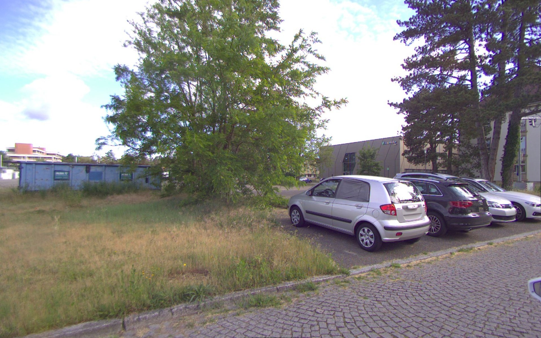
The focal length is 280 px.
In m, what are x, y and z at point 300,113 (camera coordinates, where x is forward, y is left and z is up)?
(9.95, -0.99, 1.97)

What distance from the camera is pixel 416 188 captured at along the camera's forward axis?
6.26m

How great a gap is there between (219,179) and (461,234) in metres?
6.57

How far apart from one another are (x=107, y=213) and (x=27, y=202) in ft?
18.9

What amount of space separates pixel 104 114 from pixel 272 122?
9047mm

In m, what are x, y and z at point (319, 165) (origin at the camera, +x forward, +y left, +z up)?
(49.20, -8.24, 0.95)

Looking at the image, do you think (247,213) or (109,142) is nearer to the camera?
(247,213)

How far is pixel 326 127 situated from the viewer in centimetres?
1184

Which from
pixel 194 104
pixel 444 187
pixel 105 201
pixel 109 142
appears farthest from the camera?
pixel 109 142

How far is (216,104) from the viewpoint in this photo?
27.7 ft

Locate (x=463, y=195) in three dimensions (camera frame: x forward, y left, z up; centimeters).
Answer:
(693, -476, -59)

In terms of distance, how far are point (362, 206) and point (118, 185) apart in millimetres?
12063

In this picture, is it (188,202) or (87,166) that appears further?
(87,166)

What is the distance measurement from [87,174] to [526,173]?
54821mm

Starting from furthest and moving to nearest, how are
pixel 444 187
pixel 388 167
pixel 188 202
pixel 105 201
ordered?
pixel 388 167, pixel 105 201, pixel 188 202, pixel 444 187

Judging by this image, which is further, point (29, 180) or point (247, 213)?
point (29, 180)

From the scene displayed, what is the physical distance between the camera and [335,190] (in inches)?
261

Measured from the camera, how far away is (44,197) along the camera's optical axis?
1259cm

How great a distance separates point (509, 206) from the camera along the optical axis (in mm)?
8824

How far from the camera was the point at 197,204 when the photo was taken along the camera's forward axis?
901 centimetres

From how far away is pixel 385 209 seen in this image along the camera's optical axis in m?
5.59

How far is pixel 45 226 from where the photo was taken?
731 centimetres

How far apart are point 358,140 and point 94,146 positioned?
65.5 meters
